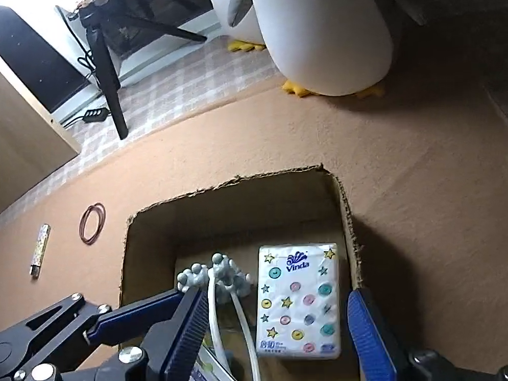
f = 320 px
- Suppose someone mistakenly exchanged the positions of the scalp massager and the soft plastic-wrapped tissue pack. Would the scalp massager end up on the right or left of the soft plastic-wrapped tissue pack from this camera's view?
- Right.
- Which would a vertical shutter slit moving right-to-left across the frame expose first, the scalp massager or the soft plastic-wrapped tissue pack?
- The soft plastic-wrapped tissue pack.
